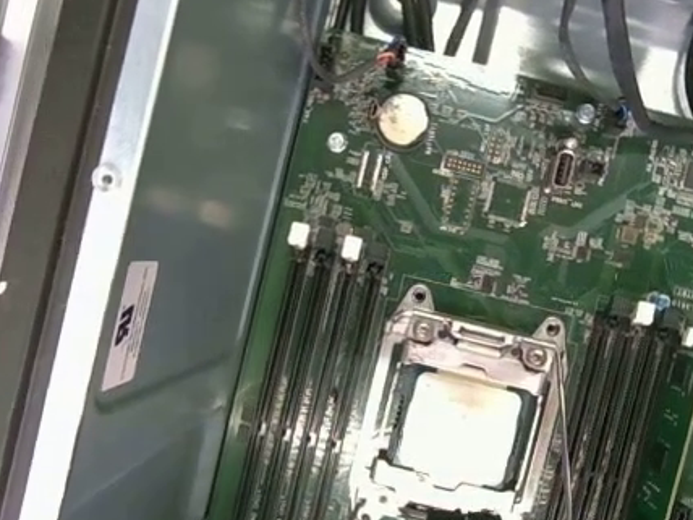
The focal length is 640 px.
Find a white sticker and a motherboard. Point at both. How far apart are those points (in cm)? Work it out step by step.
White sticker: at (131, 316), depth ≈ 15.1 cm
Motherboard: at (549, 318), depth ≈ 26.5 cm
Offset across the image ≈ 12.0 cm
Depth offset = 26.5 − 15.1 = 11.4 cm
Distance = √(offset across the image² + depth offset²) = √(12.0² + 11.4²) = 16.6 cm
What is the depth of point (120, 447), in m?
0.165
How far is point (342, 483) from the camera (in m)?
0.265
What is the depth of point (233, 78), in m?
0.177
